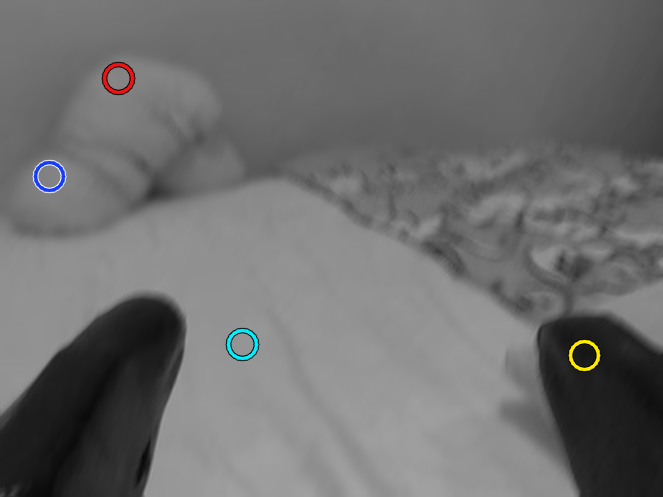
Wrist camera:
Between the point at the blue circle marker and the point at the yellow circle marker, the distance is 97.0 centimeters.
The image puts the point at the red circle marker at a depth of 96.9 centimeters.
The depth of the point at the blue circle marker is 90.7 centimeters.
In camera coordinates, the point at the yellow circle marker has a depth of 8.6 centimeters.
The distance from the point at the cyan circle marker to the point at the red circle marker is 62.2 centimeters.
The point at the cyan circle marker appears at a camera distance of 57.3 centimeters.
